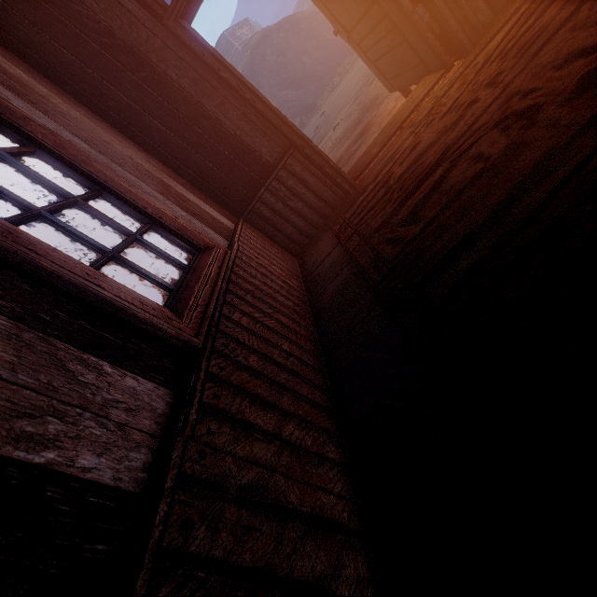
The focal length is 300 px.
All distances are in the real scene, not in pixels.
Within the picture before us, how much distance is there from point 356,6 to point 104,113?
9.64 feet

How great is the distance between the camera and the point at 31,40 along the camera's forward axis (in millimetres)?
2598

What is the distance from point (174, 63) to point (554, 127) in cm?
304

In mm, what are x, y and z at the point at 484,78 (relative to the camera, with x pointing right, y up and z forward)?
(1470, 1735, 2357)

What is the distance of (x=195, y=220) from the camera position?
2.54 m

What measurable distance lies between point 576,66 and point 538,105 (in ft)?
0.75

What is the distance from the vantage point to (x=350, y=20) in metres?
3.66

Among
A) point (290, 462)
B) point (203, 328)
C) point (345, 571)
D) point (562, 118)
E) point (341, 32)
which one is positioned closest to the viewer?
point (345, 571)

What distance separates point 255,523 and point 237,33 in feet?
198

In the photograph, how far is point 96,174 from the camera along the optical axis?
1.85m

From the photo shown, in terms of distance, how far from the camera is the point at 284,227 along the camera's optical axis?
3.54 metres

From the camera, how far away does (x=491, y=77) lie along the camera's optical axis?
2.28m

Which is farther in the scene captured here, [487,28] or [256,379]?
[487,28]

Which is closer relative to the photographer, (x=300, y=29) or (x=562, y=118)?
(x=562, y=118)

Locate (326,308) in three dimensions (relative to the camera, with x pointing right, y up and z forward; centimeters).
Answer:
(23, -8, 243)

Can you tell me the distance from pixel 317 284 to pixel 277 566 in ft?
7.20

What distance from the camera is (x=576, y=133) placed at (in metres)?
1.35

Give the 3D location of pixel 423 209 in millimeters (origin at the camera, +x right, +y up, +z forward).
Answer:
(847, 606, 2029)

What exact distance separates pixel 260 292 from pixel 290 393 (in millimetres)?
910

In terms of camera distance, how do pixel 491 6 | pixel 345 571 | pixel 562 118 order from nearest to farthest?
pixel 345 571
pixel 562 118
pixel 491 6

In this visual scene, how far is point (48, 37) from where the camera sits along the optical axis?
8.53 feet

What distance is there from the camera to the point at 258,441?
1131 mm

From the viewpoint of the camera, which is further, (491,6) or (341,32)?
(341,32)
